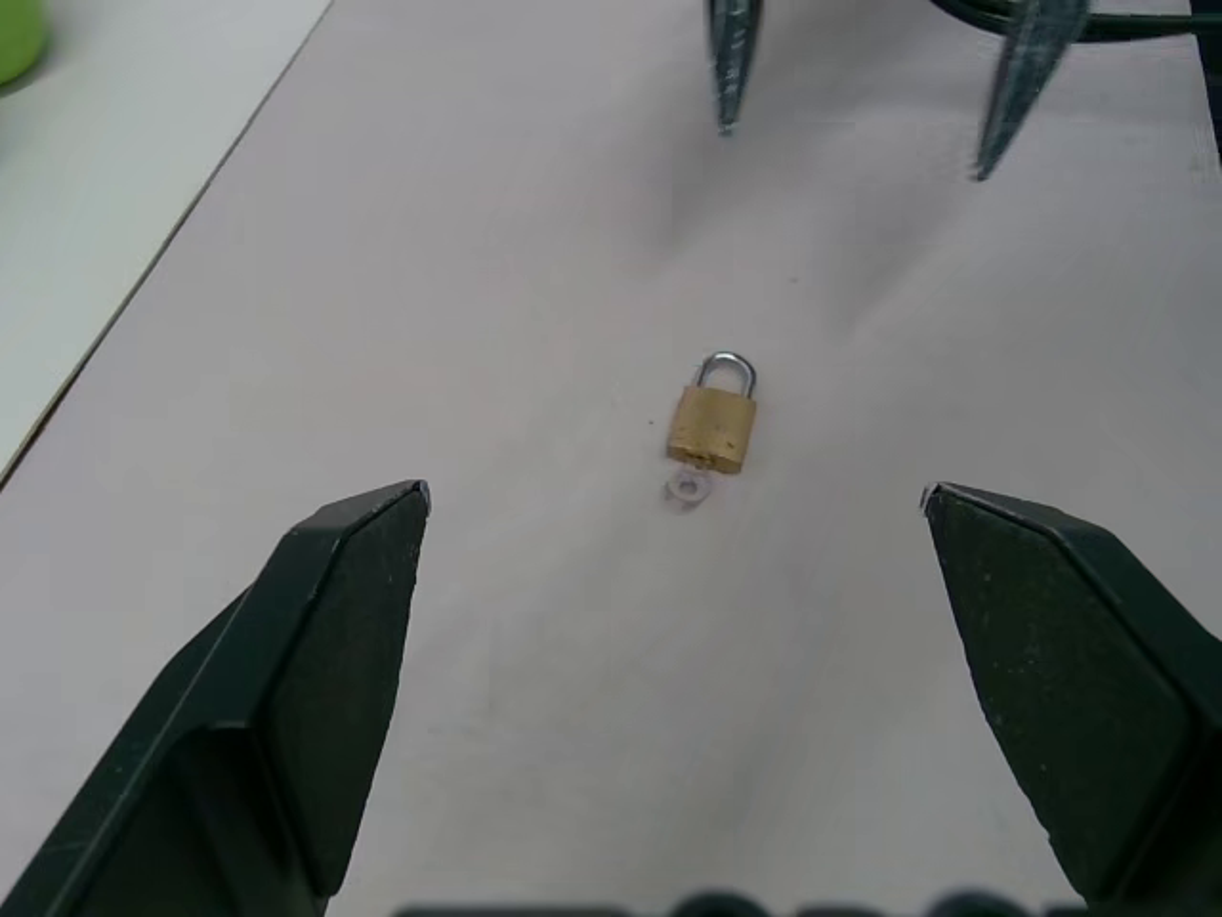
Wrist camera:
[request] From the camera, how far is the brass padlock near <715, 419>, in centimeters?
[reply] Maybe 22.2 cm.
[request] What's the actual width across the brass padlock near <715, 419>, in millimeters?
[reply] Around 22 mm, I'd say.
